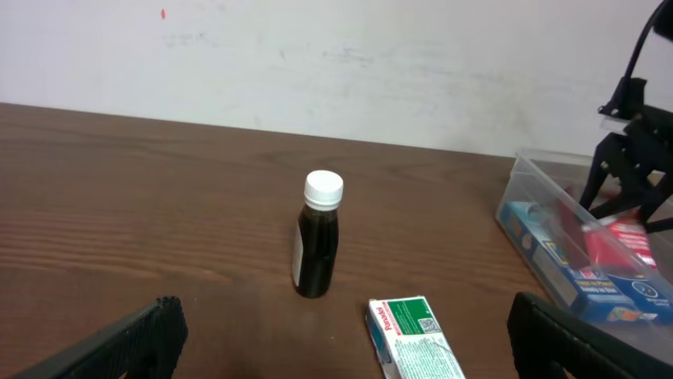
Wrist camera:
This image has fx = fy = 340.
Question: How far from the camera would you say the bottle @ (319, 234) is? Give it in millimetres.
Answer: ~276 mm

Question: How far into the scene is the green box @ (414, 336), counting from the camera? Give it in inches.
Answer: ~10.0 in

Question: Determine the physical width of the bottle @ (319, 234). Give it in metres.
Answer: ~0.036 m

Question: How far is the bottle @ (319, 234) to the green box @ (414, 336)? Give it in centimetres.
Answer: ~10.6 cm

